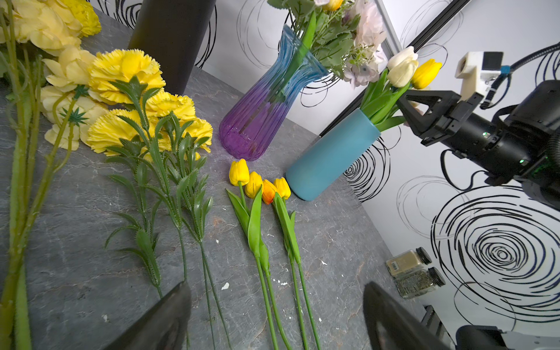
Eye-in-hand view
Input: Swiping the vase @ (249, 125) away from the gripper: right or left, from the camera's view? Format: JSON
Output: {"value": "left"}
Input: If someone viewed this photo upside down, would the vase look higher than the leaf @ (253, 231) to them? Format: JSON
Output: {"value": "no"}
